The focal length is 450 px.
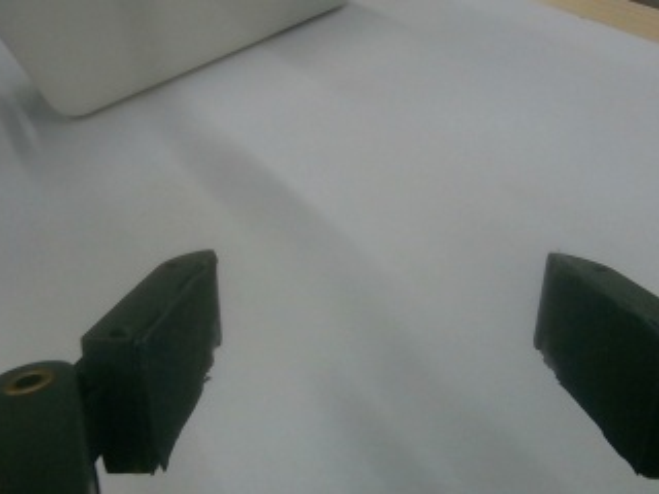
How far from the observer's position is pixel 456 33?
35.1cm

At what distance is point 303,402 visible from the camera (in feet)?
0.599

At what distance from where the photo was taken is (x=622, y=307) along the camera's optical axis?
72mm

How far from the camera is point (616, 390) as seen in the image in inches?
2.88

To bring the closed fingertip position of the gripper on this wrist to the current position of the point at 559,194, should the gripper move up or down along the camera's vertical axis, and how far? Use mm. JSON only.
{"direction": "up", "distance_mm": 35}

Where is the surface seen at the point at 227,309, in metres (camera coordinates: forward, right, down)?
(0.213, -0.048, 0.030)

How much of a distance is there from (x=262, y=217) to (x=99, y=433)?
18.5 cm

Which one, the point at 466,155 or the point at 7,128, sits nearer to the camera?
the point at 466,155

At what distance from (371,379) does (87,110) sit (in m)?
0.275

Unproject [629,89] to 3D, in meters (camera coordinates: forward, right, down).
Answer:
(0.288, 0.197, -0.103)

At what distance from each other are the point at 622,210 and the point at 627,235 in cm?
1.7

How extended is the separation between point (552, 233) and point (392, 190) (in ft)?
0.282

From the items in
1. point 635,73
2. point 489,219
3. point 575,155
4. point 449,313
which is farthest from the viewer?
point 635,73

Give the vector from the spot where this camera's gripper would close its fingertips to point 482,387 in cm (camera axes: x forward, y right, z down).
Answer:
(6.6, 5.1, 5.0)

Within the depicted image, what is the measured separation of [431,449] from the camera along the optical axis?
16.6 centimetres

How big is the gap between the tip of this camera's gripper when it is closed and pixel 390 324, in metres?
0.094

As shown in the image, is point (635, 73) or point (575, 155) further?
point (635, 73)

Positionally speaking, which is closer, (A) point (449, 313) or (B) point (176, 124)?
(A) point (449, 313)

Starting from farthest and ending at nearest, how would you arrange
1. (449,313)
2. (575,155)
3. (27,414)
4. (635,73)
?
1. (635,73)
2. (575,155)
3. (449,313)
4. (27,414)

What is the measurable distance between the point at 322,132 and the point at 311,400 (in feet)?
0.567

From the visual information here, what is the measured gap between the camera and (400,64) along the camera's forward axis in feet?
1.082

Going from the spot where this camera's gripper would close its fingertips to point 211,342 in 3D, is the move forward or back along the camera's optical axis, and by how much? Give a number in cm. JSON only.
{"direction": "back", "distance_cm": 1.9}

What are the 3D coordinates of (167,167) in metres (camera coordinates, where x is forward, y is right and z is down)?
(0.281, -0.101, -0.050)

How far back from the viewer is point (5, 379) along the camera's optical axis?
6.5 cm

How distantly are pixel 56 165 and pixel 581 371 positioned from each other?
316 millimetres

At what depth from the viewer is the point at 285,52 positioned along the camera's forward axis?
1.162 ft

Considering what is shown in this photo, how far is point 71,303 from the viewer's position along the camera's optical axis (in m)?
0.223
